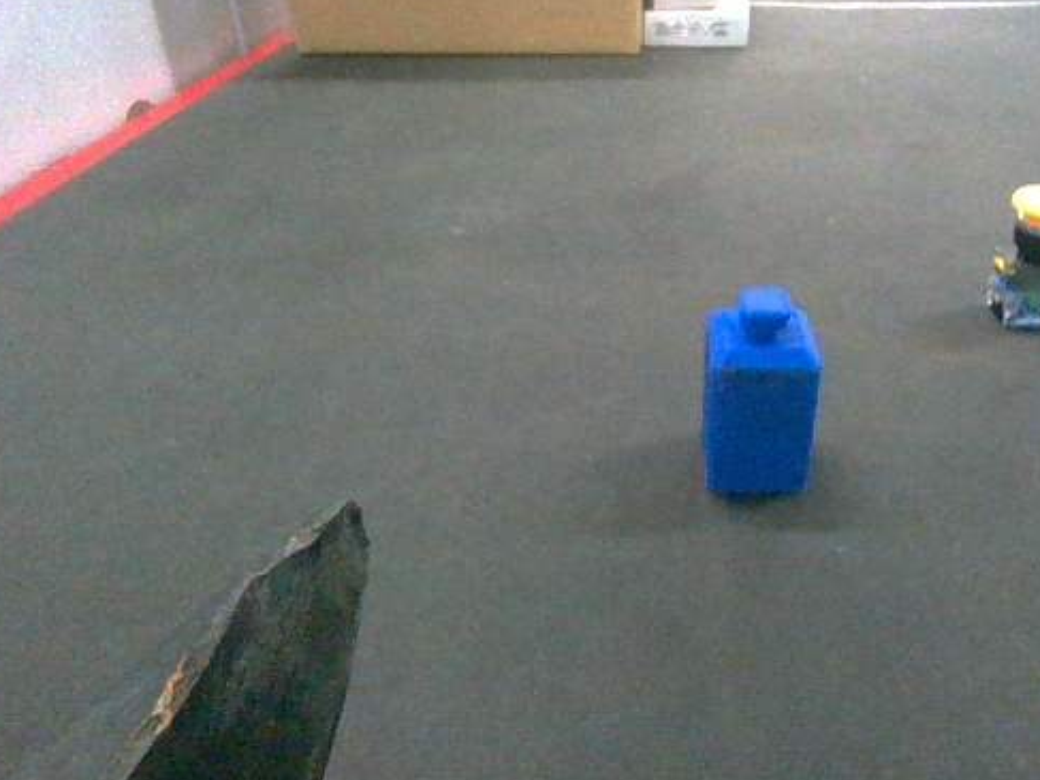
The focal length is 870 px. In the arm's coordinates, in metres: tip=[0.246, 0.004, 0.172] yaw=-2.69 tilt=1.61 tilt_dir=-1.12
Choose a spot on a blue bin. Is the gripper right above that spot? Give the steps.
Blue bin: pixel (763, 366)
Going straight down, the gripper lands: below the picture
Error right in the picture ≈ 0.043 m
Error up in the picture ≈ 0.234 m
Picture right, in the arm's axes = (cos(yaw), sin(yaw)) = (cos(-2.69), sin(-2.69)) = (-0.900, -0.436)
Picture up, in the arm's axes = (-sin(yaw), cos(yaw)) = (0.436, -0.900)
Move = error right × picture right + error up × picture up = 0.043 × (-0.900, -0.436) + 0.234 × (0.436, -0.900) = (0.063, -0.229) m
Target = tip + move = (0.246, 0.004) + (0.063, -0.229) = (0.309, -0.225) m
Distance to move = √(0.063² + (-0.229)²) = 0.238 m
Lined up (within 0.02 m)? 0.238 ≥ 0.02, so no
